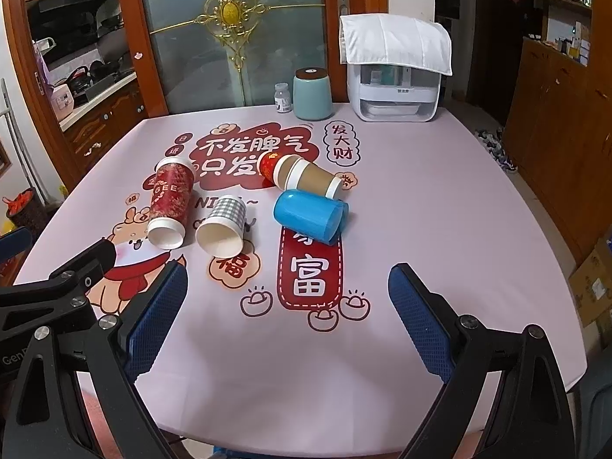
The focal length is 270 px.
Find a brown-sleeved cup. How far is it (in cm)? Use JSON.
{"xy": [311, 178], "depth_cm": 44.6}
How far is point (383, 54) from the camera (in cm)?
54.9
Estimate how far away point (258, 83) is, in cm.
86.0
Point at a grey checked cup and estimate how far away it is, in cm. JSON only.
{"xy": [223, 225], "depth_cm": 36.5}
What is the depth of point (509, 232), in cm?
37.1
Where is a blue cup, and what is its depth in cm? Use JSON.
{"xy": [310, 215], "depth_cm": 38.5}
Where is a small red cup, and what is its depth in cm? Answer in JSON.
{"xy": [270, 165], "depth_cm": 49.2}
